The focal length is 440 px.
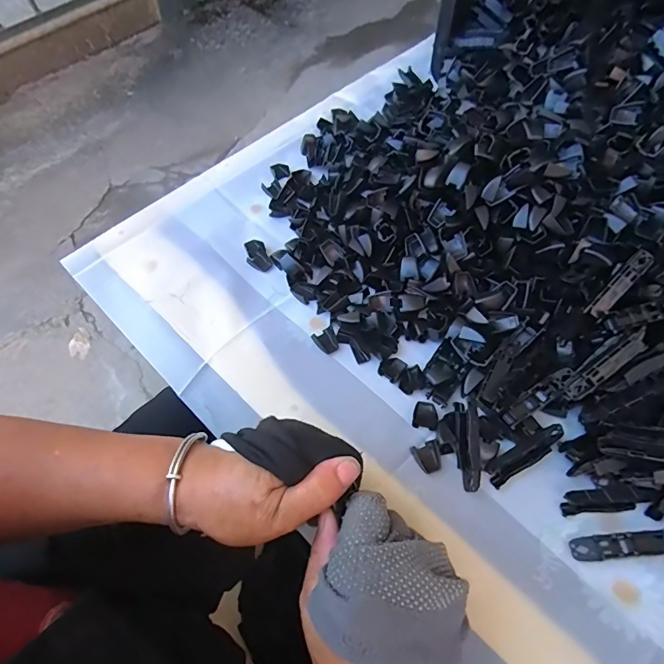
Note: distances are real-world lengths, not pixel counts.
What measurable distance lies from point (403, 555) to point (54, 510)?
19.9 centimetres

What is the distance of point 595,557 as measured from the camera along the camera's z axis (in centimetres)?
29.8

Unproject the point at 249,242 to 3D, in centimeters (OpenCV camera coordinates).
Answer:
(-8.6, -9.3, 46.1)

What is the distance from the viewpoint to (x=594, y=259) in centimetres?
36.5

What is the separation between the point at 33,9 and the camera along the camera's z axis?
1236 millimetres

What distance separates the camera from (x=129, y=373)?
0.913 meters

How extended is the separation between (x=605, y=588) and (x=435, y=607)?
139mm

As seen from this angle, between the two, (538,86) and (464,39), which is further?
(464,39)

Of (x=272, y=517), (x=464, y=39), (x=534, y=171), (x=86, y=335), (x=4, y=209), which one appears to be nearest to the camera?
(x=272, y=517)

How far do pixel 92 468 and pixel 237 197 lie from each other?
13.35 inches

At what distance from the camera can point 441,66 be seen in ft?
1.841

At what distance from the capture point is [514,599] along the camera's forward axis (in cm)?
28.9

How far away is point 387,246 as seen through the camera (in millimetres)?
422

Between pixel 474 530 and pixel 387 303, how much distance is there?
0.195 meters

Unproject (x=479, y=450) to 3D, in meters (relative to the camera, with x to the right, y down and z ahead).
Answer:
(0.109, 0.088, 0.334)

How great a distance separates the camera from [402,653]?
8.58 inches

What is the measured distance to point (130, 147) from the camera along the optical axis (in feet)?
4.072

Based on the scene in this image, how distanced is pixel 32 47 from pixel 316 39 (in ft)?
2.846

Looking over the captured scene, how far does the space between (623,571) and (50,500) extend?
36.1 centimetres

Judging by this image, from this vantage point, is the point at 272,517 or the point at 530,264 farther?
the point at 530,264

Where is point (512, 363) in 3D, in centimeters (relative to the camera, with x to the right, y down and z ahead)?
(13.9, 2.5, 35.0)

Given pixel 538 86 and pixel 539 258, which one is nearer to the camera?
pixel 539 258

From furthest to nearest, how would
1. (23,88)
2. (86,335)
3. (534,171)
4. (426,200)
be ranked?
1. (23,88)
2. (86,335)
3. (426,200)
4. (534,171)
